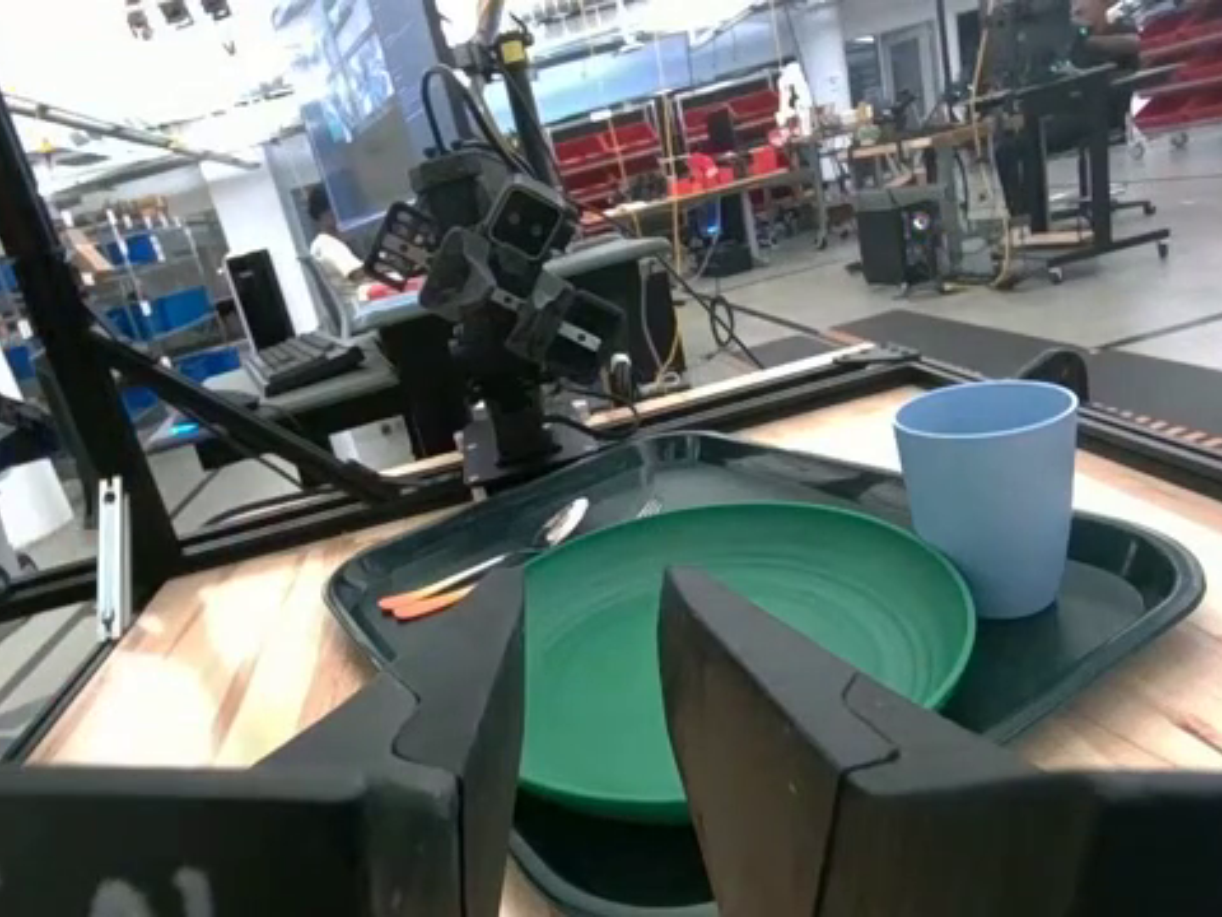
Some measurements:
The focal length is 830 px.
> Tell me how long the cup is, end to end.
123 millimeters
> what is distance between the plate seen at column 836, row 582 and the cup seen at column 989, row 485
88 millimeters
